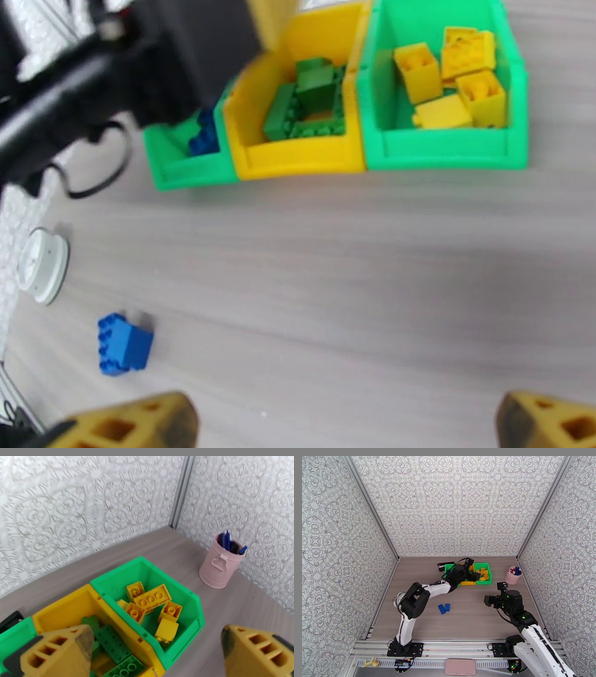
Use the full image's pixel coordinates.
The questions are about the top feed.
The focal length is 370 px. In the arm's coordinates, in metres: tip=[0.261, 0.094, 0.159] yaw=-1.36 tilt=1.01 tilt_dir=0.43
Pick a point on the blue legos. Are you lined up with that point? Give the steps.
Blue legos: at (123, 346)
Spot straight below the gripper: (432, 414)
Error right in the picture ≈ -0.268 m
Error up in the picture ≈ 0.046 m
Picture right, in the arm's axes = (cos(yaw), sin(yaw)) = (cos(-1.36), sin(-1.36)) = (0.209, -0.978)
Picture up, in the arm's axes = (-sin(yaw), cos(yaw)) = (0.978, 0.209)
Move = error right · picture right + error up · picture up = -0.268 · (0.209, -0.978) + 0.046 · (0.978, 0.209) = (-0.011, 0.272) m
Goal = tip + move = (0.261, 0.094) + (-0.011, 0.272) = (0.250, 0.366) m
Distance to move = √((-0.011)² + 0.272²) = 0.272 m
Lined up (within 0.02 m)? 0.272 ≥ 0.02, so no
